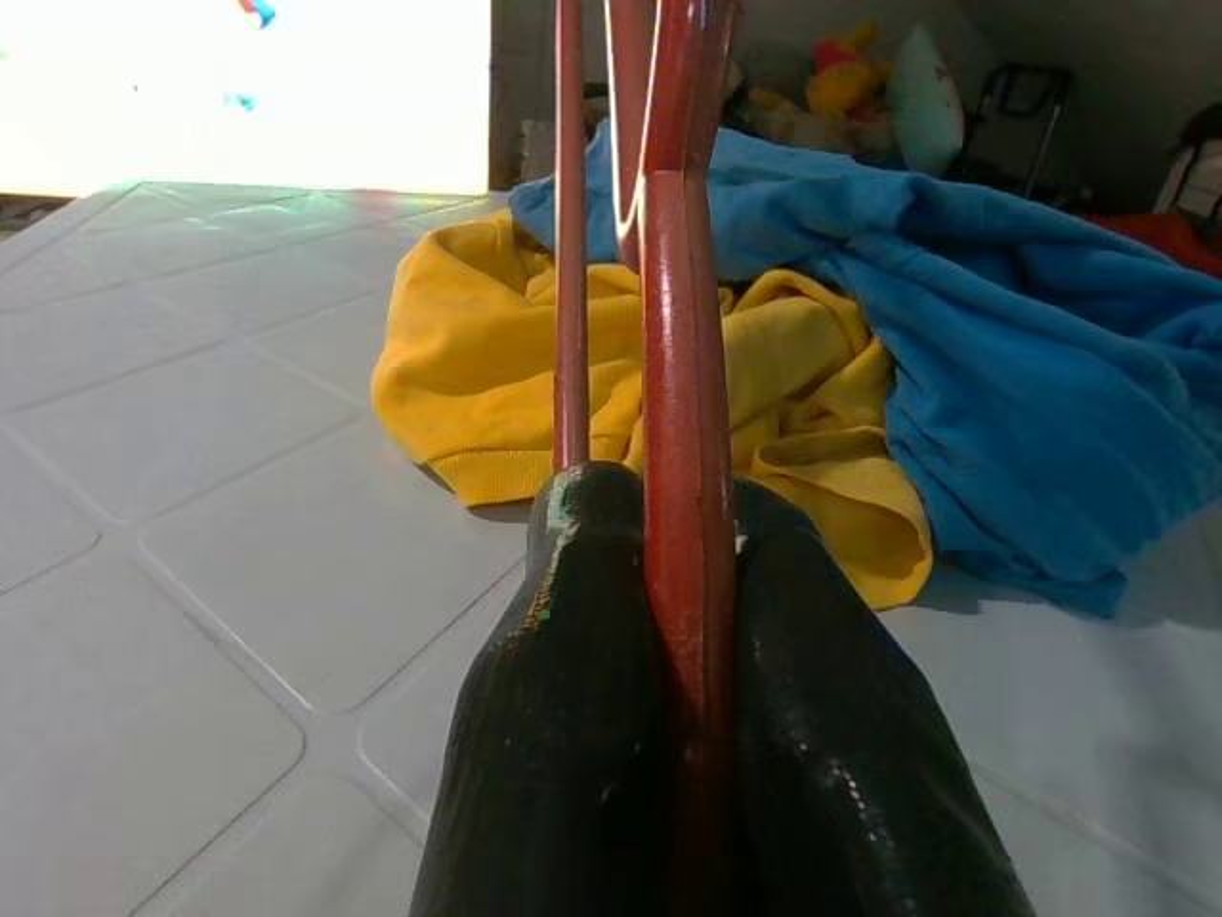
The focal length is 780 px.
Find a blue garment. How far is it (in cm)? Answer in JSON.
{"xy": [1054, 409], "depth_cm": 22.5}
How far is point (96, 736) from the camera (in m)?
0.184
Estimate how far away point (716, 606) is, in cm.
6.6
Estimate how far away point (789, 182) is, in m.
0.260
